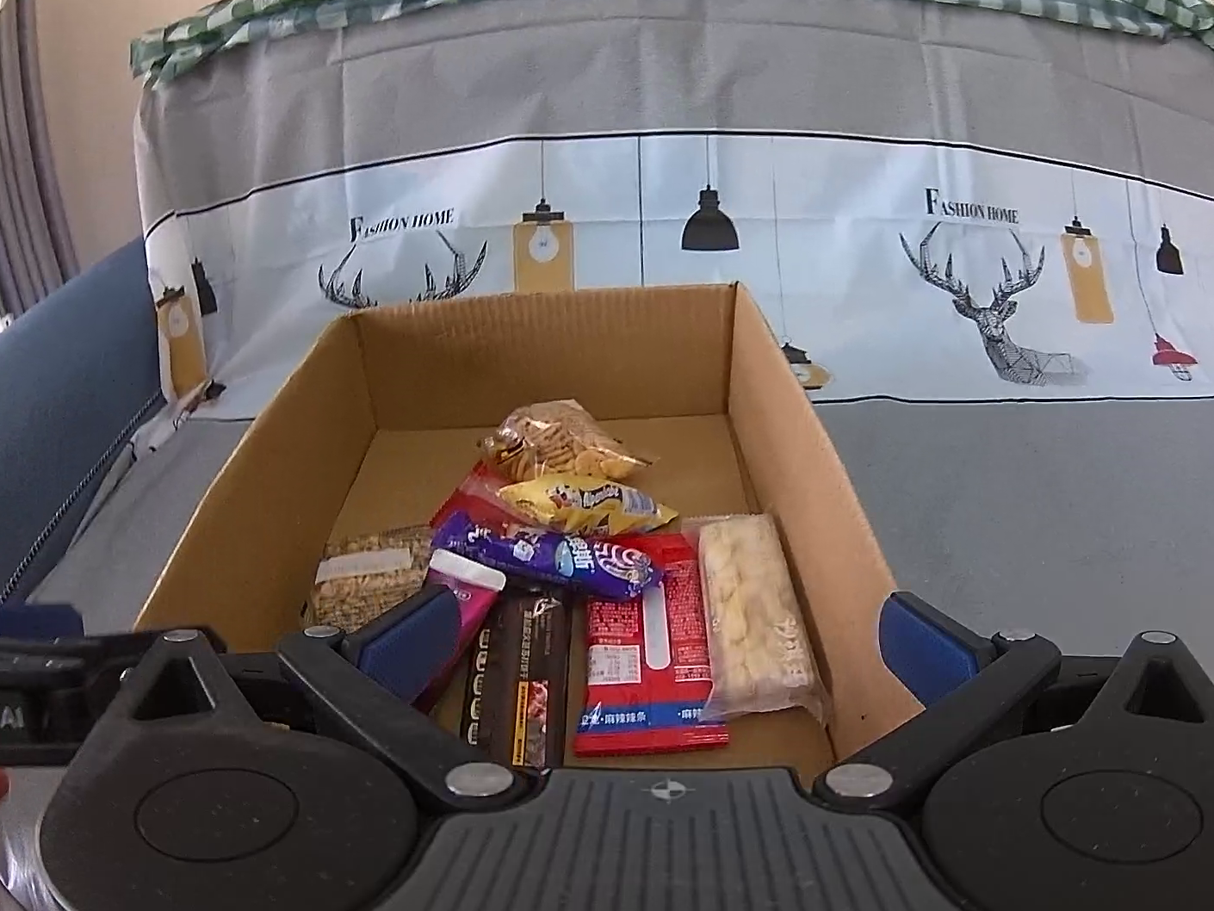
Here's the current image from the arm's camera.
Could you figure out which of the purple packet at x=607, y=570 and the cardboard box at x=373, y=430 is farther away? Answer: The cardboard box is further away.
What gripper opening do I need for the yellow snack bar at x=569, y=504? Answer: 2.9 centimeters
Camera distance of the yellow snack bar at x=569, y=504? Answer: It's 30.7 centimeters away.
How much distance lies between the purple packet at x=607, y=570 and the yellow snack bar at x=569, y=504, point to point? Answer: I get 3.7 centimeters.
